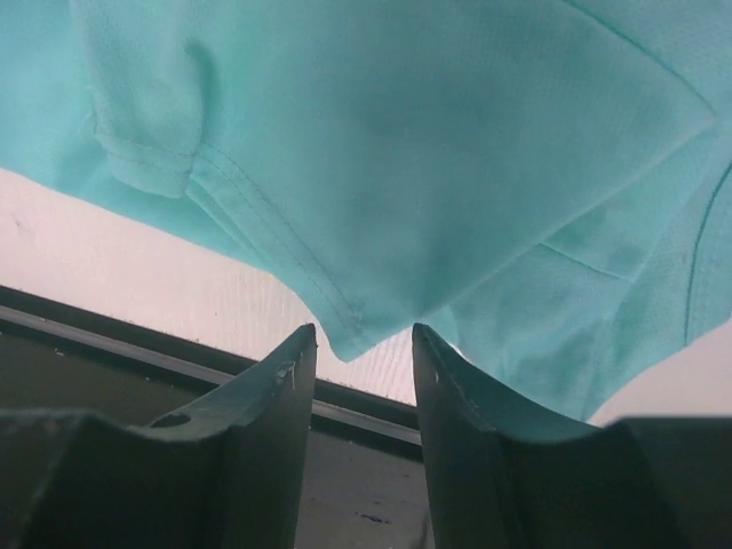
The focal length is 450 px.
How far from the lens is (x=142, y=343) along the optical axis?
236 mm

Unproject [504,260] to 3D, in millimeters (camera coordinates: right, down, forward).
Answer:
(43, -6, 141)

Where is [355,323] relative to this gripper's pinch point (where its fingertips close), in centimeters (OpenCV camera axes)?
(-0.3, -0.2, 1.8)

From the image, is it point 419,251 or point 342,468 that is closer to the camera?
point 419,251

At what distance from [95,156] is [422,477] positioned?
0.708 feet

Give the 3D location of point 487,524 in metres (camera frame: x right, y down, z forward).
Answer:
(0.018, 0.036, 0.065)

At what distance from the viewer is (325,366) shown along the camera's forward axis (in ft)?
0.704

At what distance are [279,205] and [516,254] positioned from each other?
0.275 ft

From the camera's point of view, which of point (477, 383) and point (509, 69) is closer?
point (477, 383)

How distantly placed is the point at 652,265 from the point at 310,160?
11.8 cm

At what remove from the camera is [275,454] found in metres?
0.083

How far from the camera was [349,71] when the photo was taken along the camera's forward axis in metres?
0.132

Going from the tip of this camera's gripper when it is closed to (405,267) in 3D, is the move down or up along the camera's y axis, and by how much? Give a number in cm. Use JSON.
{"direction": "up", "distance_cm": 2.2}

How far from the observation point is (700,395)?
0.578 feet

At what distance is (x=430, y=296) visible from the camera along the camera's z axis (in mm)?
154

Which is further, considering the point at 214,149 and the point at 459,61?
the point at 214,149

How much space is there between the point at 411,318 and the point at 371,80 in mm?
78

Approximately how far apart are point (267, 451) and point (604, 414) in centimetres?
16.9

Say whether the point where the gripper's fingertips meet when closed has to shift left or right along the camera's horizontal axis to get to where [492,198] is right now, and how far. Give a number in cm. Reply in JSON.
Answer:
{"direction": "right", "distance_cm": 4.0}

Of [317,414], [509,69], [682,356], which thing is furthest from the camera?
[317,414]

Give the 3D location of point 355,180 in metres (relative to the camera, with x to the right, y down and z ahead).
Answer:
(-0.004, -0.034, 0.150)

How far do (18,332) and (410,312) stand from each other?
0.235 metres

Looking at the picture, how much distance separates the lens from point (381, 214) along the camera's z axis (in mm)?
152

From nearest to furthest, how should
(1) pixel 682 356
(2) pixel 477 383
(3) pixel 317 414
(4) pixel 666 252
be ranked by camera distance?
(2) pixel 477 383
(4) pixel 666 252
(1) pixel 682 356
(3) pixel 317 414

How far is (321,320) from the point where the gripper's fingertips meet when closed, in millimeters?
28

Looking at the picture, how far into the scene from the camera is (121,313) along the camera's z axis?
22.6 cm

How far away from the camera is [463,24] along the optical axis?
118 mm
